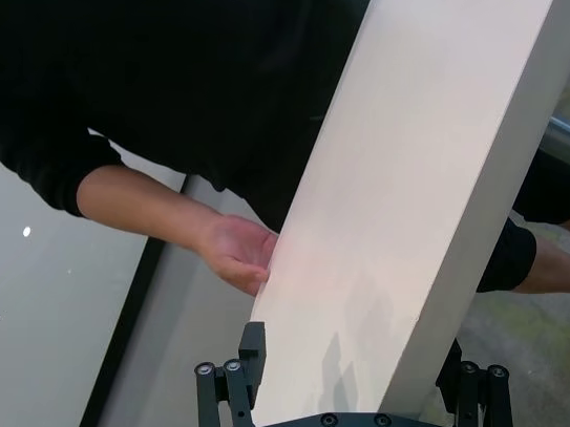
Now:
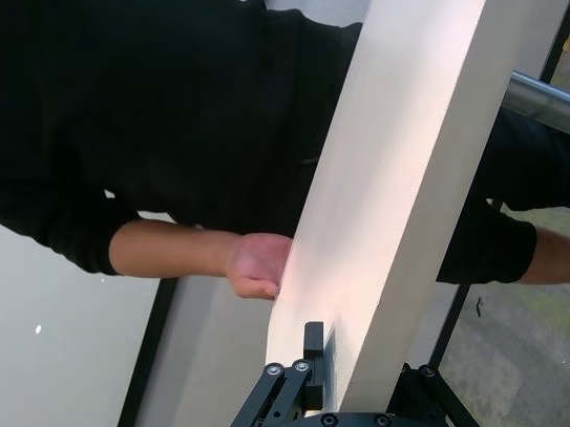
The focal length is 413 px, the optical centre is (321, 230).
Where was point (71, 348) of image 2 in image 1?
[36, 341]
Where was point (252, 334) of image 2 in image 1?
[225, 333]
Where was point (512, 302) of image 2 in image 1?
[484, 312]
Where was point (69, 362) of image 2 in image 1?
[33, 355]
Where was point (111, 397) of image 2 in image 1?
[76, 392]
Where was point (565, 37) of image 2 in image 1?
hidden
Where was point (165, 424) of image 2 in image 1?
[131, 422]
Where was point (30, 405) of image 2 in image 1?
out of view
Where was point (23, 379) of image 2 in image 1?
out of view
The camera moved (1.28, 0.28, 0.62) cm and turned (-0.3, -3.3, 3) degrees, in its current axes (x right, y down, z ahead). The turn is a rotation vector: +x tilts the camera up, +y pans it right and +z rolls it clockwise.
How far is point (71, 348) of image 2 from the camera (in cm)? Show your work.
Same point in image 1: (36, 341)
Lens distortion: small
With the camera's turn undone = (36, 341) rotated by (0.3, 3.3, -3) degrees = (76, 348)
Disparity in x = 76 - 71 = 5 px, too small to triangulate
Depth ≈ 134.2 cm
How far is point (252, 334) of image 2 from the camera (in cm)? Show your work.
Same point in image 1: (225, 333)
Lens distortion: small
With the camera's turn undone = (225, 333) rotated by (0.3, 3.3, -3) degrees = (255, 334)
Disparity in x = 255 - 252 = 3 px, too small to triangulate
Depth ≈ 142.0 cm
